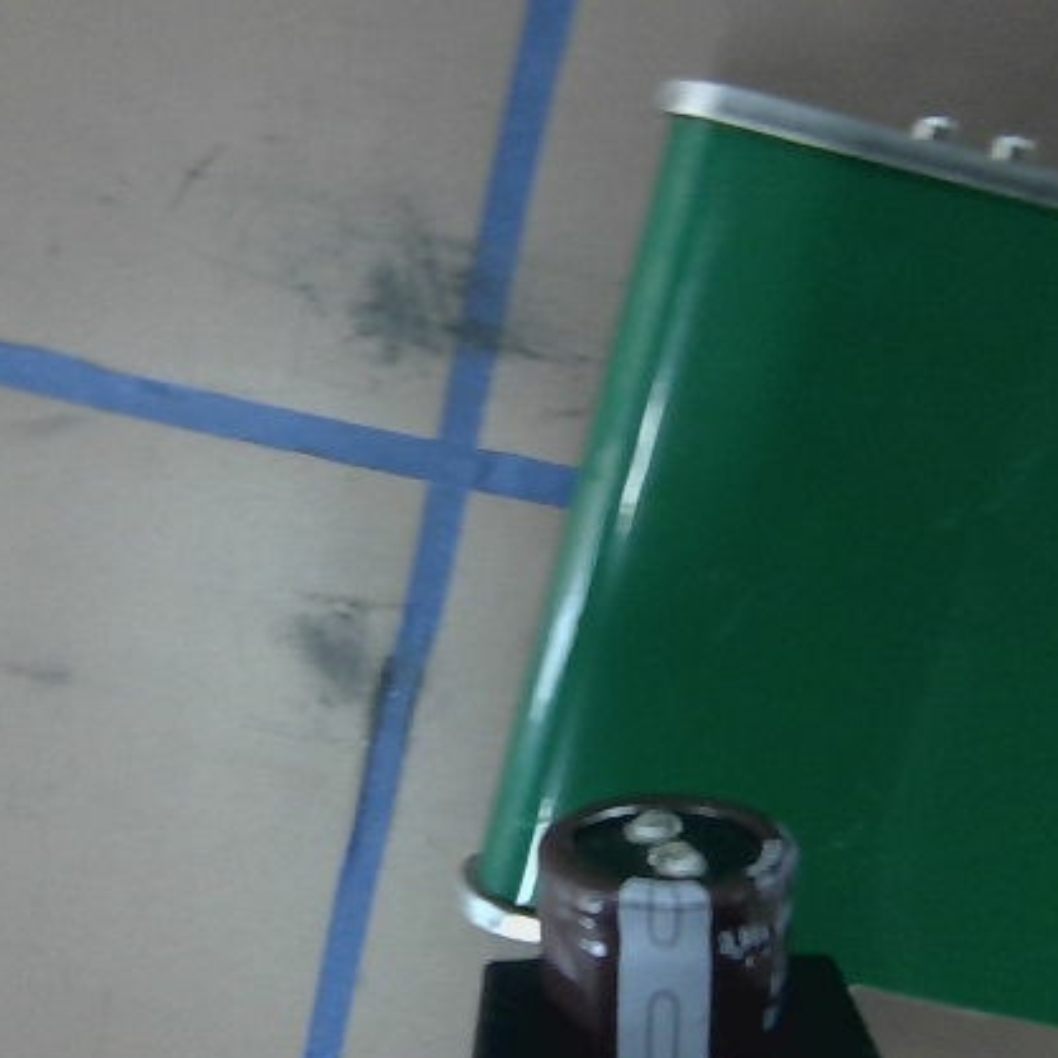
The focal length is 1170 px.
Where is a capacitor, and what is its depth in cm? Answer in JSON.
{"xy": [663, 899], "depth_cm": 12.3}
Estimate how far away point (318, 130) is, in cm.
26.1
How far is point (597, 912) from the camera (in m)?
0.125
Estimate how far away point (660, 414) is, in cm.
20.9
